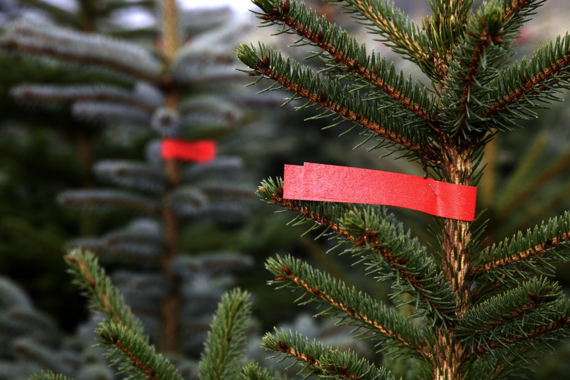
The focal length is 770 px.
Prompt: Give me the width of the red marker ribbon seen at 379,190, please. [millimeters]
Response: 21

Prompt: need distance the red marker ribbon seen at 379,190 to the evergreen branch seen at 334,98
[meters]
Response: 0.071

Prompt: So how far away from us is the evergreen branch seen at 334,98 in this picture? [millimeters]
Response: 535

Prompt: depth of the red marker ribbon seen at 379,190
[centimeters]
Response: 53.3

